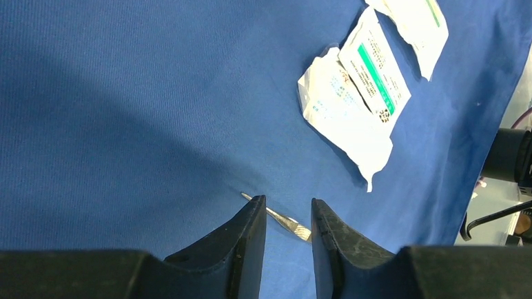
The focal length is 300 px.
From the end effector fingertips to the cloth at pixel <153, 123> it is 71 mm.
